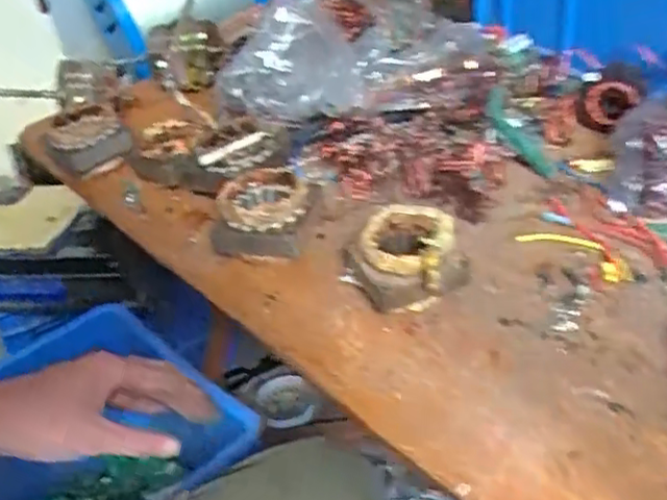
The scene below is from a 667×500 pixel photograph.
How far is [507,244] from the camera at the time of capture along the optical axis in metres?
0.56

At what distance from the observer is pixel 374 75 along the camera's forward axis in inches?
28.17

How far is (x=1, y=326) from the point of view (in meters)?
1.21

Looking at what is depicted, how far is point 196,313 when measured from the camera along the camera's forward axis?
3.712ft

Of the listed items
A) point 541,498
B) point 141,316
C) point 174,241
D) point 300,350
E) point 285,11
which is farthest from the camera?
point 141,316

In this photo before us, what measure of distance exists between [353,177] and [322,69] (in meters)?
0.17

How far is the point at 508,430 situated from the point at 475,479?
40 mm

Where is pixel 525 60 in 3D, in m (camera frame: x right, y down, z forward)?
(0.216, -0.212, 0.769)

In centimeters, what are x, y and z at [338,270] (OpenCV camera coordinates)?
(0.4, 1.7, 56.2)

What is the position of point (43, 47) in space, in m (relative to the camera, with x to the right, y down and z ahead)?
(-0.528, -0.368, 1.246)

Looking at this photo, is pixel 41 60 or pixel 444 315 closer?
pixel 444 315

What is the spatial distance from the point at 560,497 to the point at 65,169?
1.947ft

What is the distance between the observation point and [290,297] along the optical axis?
0.55 m

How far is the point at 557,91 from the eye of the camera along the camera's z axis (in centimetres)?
71.5

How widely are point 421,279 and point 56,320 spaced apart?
906 mm

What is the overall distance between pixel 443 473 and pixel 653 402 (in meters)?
0.14

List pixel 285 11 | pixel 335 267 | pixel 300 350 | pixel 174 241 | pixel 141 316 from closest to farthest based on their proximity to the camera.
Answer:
pixel 300 350
pixel 335 267
pixel 174 241
pixel 285 11
pixel 141 316

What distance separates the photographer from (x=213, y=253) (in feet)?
1.97

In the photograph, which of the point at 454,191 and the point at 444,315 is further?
the point at 454,191

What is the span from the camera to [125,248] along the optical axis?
1124mm

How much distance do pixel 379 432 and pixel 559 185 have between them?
0.31 metres

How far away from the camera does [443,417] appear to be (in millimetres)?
428

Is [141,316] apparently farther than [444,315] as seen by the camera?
Yes
